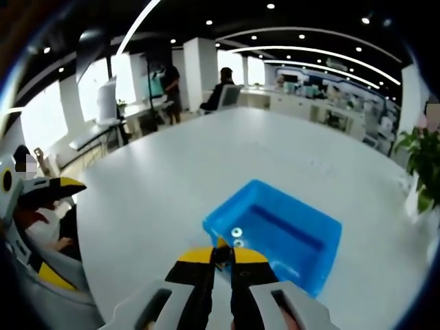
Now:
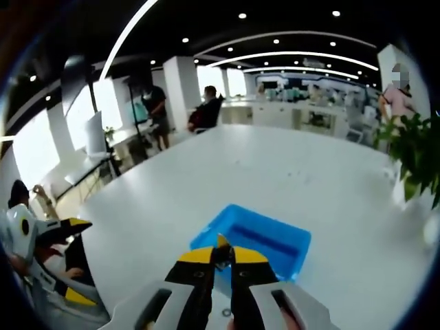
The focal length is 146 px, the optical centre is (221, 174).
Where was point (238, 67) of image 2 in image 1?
[260, 57]
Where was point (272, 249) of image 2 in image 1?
[294, 238]
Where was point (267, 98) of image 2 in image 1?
[285, 91]
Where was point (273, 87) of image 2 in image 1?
[293, 81]
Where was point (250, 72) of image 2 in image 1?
[271, 63]
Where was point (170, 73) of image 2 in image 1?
[190, 53]
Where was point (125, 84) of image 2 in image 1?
[143, 59]
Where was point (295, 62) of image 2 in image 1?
[318, 61]
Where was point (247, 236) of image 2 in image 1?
[267, 220]
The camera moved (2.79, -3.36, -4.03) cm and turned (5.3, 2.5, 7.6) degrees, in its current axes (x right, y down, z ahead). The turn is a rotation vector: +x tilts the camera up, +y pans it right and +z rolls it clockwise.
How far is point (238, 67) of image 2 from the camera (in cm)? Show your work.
In image 1: (260, 57)
Lens distortion: too large to triangulate
Depth by eye: about 458.8 cm
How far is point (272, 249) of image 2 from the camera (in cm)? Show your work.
In image 1: (294, 238)
Lens distortion: too large to triangulate
Depth by eye: about 23.6 cm
